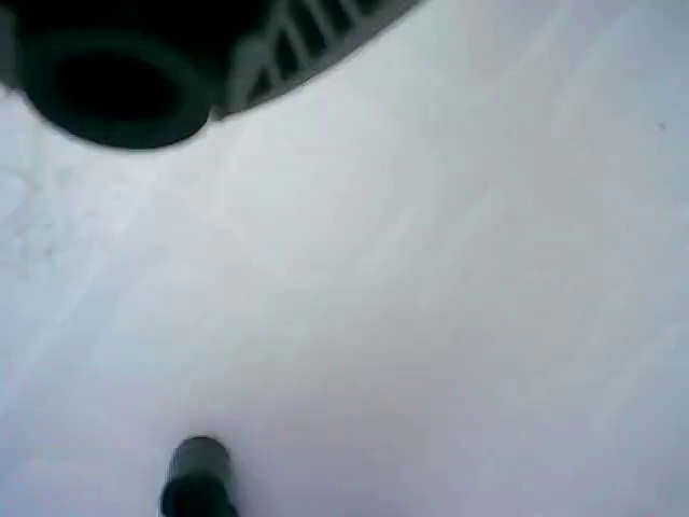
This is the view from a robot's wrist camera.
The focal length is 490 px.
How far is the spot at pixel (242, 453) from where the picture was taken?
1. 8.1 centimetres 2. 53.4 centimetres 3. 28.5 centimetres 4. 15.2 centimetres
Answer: 3. 28.5 centimetres
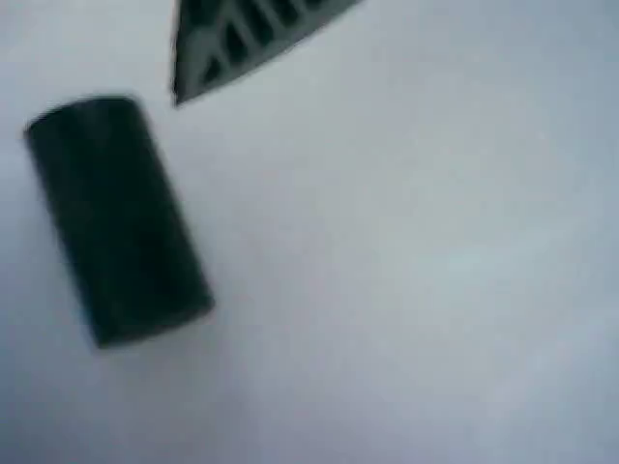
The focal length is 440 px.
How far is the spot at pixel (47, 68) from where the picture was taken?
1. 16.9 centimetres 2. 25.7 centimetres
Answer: 1. 16.9 centimetres
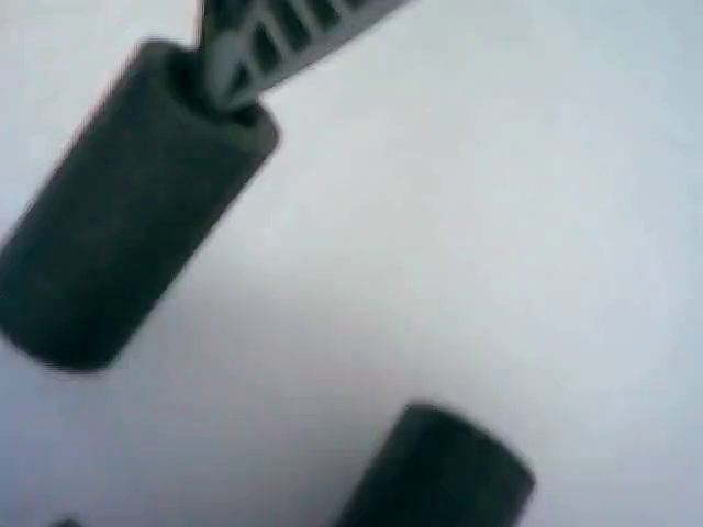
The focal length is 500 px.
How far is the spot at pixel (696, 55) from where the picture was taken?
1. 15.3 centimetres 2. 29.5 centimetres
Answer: 1. 15.3 centimetres
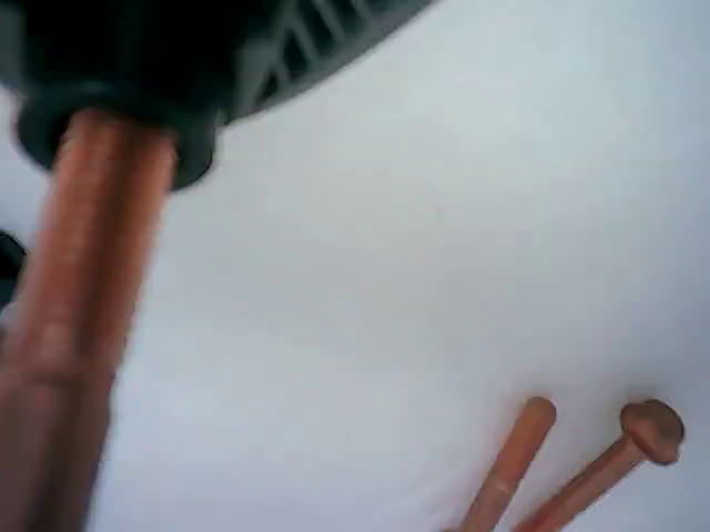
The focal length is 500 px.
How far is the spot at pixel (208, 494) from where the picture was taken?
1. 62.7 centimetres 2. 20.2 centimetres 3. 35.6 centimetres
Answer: 2. 20.2 centimetres
